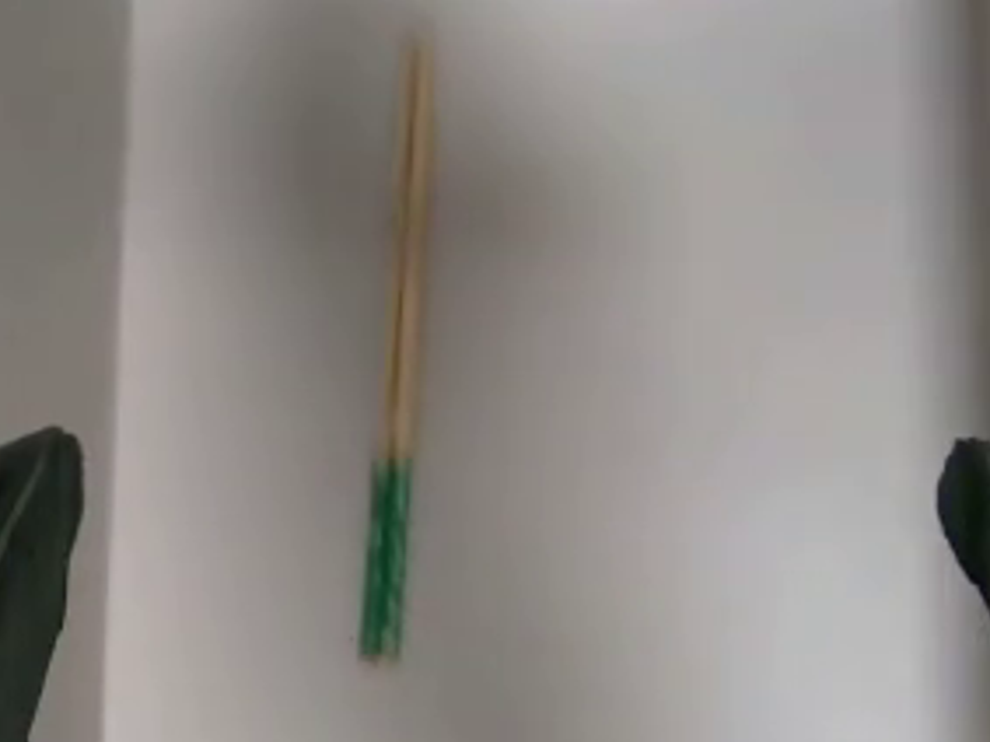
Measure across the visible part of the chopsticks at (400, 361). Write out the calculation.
Real size ≈ 23.3 cm
Opposite edges: (378, 660), (426, 36)
Apparent size = √((426 - 378)² + (660 - 36)²) = 626 px
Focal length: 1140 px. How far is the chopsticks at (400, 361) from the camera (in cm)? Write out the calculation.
Depth = focal length × real size / apparent size = 1140 × 23.3 / 626 = 42.4 cm
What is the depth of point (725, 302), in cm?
40.8
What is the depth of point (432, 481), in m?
0.417
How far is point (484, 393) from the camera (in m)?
0.419
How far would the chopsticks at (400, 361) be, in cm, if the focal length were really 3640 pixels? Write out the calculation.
Depth = focal length × real size / apparent size = 3640 × 23.3 / 626 = 135.5 cm
